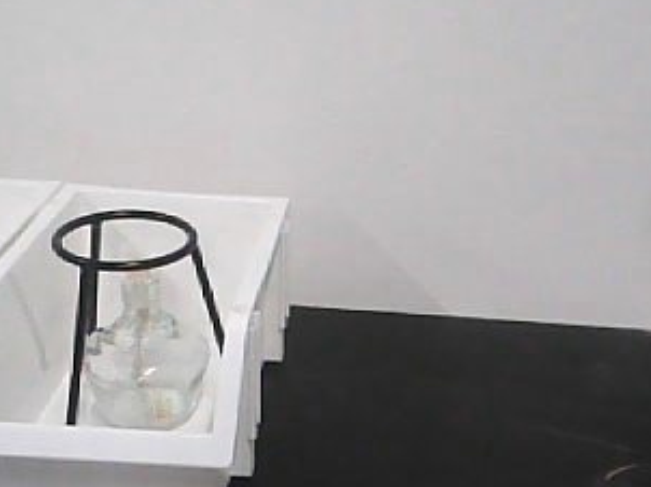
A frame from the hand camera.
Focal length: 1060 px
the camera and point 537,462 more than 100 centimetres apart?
Nope
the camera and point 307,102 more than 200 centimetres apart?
Nope
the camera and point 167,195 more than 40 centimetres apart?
Yep
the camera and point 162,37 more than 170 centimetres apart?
Nope
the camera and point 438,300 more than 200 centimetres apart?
Nope
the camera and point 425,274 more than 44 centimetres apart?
Yep
